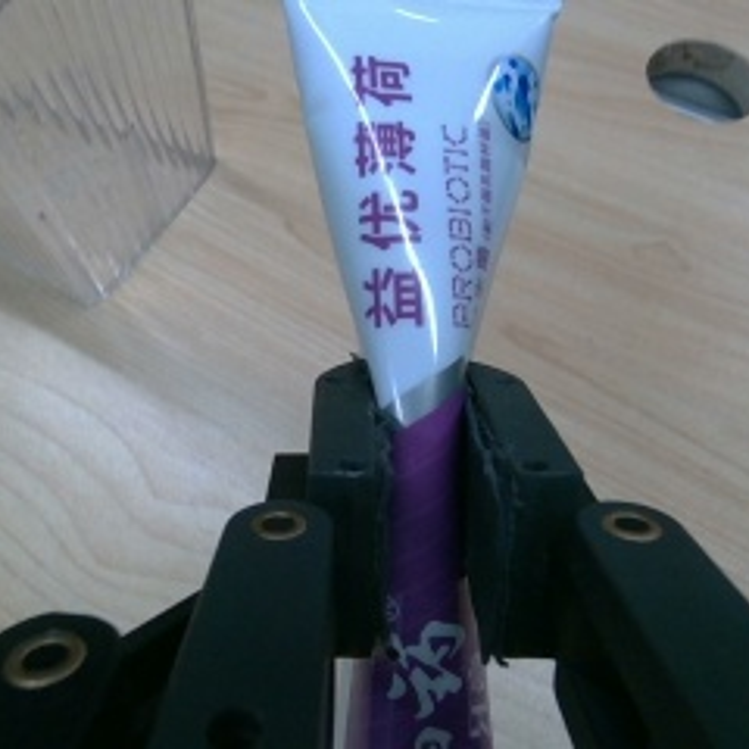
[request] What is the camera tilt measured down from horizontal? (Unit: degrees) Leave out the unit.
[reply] 64
